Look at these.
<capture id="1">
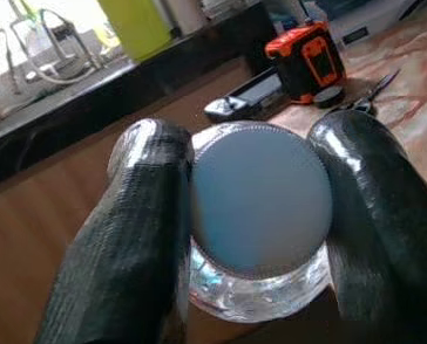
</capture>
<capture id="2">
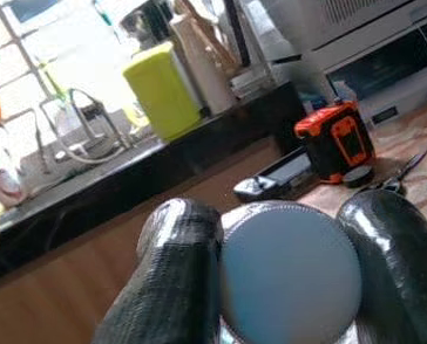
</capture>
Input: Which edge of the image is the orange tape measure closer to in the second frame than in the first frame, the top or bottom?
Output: Bottom.
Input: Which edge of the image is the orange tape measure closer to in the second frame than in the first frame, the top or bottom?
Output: Bottom.
